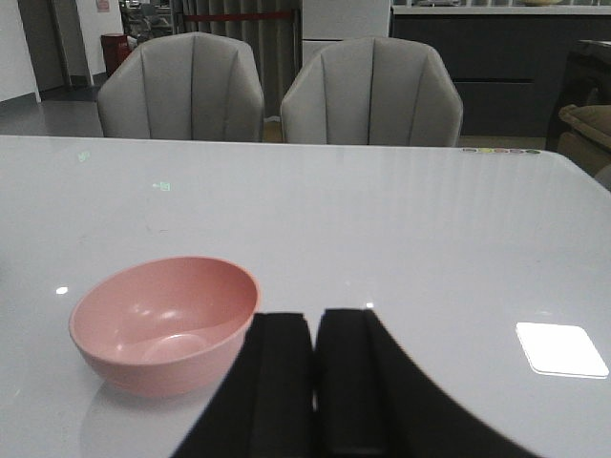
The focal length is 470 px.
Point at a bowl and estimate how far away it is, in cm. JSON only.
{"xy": [159, 328], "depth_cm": 37.5}
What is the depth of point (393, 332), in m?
0.397
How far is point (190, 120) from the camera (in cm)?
133.4
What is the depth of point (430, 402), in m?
0.075
